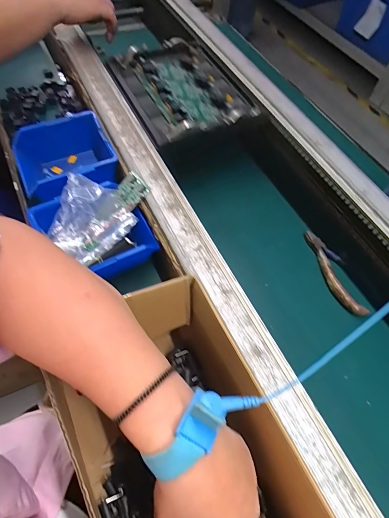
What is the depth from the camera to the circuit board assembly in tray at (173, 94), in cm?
57.4
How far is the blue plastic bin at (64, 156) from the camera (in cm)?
50.4
